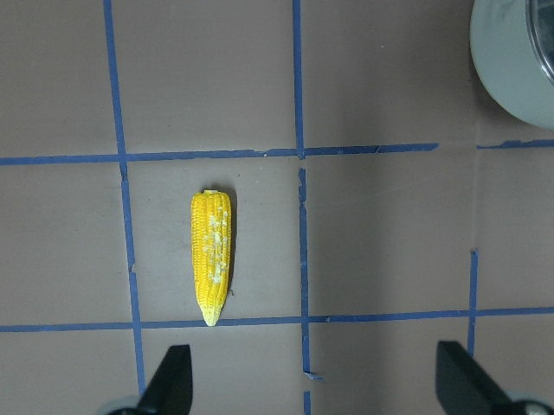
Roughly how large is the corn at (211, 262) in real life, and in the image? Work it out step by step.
True size ≈ 18.1 cm
Endpoints: (211, 190), (211, 325)
Size in the image = 325 - 190 = 135 px
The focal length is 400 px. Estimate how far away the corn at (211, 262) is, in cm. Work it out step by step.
Depth = focal length × true size / size in the image = 400 × 18.1 / 135 = 53.6 cm
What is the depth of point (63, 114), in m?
0.52
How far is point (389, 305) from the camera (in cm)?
56.6
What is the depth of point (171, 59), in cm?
51.2
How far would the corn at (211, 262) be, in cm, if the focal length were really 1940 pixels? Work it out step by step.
Depth = focal length × true size / size in the image = 1940 × 18.1 / 135 = 260.1 cm
